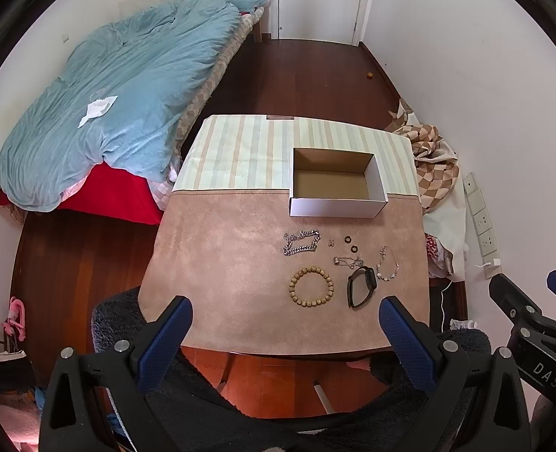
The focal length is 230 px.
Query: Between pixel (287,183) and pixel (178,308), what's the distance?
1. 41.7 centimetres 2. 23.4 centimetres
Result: 1
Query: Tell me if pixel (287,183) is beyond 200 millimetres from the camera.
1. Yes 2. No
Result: 1
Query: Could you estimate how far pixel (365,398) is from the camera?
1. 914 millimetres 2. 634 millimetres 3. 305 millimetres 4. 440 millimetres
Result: 2
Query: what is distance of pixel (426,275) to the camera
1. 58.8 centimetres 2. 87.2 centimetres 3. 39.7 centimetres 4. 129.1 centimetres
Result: 3
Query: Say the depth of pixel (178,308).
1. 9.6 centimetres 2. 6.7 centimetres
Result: 1
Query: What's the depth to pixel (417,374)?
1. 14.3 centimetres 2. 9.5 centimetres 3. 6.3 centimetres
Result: 3
